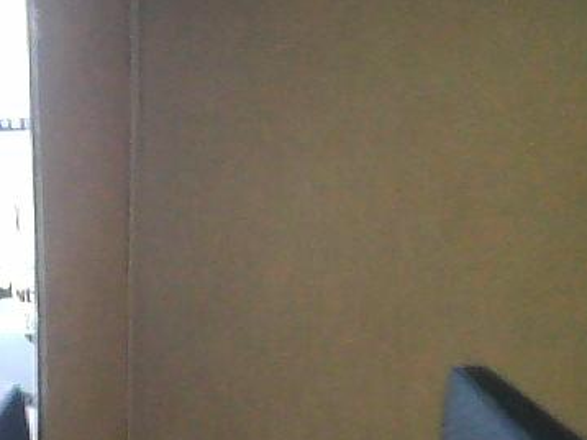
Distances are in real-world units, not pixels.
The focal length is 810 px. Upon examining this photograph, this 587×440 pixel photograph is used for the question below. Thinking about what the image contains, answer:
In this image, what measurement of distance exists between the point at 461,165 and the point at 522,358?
0.047 meters

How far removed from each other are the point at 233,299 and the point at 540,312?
0.071 metres

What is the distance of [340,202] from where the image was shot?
0.178 meters

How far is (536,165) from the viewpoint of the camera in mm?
188

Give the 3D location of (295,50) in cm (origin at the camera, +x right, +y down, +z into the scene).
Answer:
(0.0, -3.6, 17.2)

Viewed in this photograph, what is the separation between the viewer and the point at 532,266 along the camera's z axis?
0.190 m

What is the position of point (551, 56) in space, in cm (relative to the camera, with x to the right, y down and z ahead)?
(5.7, -3.6, 18.6)

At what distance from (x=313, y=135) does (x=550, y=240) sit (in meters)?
0.060

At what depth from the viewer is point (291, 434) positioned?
17.9cm

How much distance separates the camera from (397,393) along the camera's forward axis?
0.606 feet

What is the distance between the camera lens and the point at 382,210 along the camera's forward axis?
0.180 metres

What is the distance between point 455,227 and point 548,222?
0.87 inches

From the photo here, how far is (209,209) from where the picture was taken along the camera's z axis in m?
0.170

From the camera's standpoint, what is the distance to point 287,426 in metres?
0.179

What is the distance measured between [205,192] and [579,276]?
0.089 m

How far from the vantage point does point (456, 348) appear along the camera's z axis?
187 millimetres

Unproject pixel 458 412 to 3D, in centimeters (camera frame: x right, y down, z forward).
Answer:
(2.2, 2.6, 11.2)

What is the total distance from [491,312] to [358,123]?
53mm
